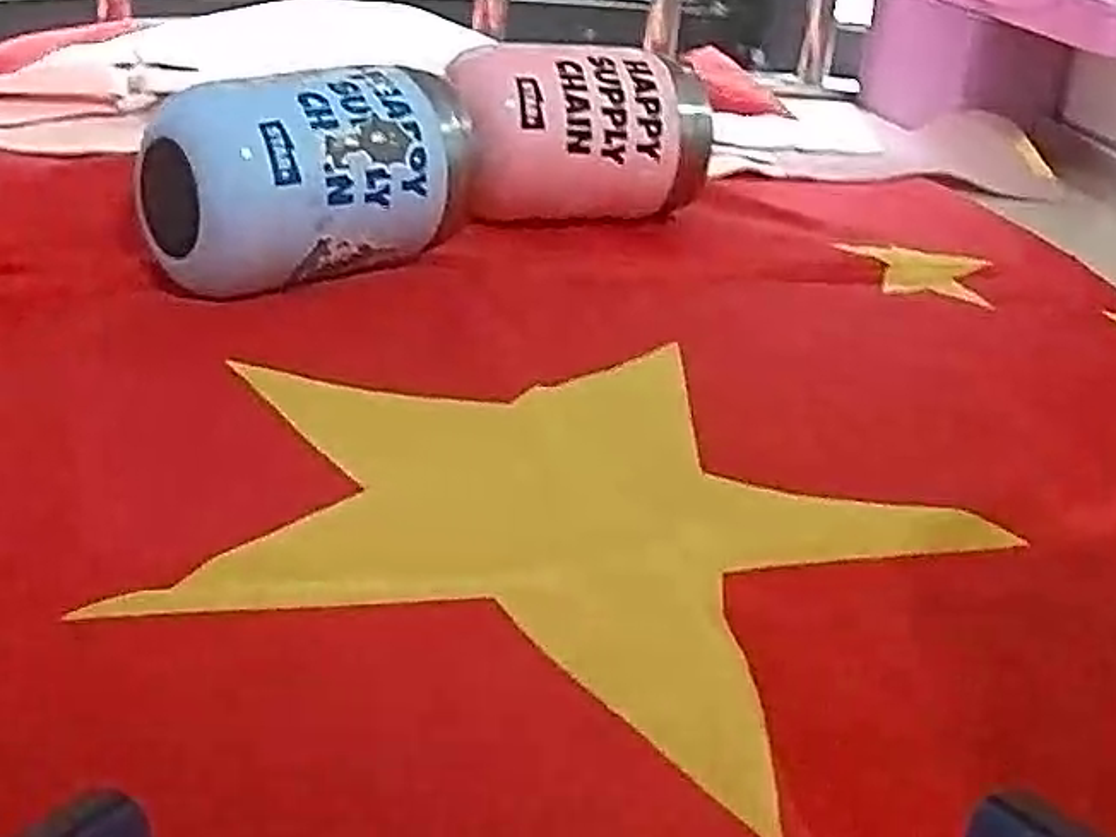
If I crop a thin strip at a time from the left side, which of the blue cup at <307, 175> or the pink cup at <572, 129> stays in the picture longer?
The pink cup.
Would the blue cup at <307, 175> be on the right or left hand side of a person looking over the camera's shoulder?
Left.
